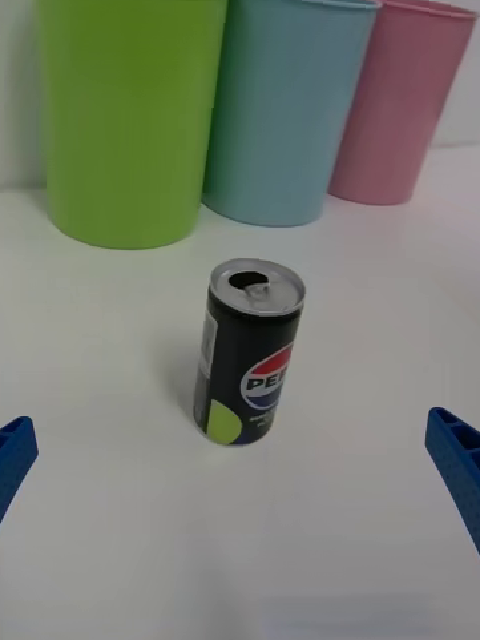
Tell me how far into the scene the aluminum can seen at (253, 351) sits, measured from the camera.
27.5 centimeters

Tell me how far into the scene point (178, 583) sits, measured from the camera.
25.2 centimeters

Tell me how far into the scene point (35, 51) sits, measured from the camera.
48.2 centimeters

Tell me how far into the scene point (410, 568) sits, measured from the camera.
27.5 centimeters

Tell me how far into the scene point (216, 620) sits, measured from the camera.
24.2 centimeters

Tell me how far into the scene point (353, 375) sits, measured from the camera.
38.6 centimeters

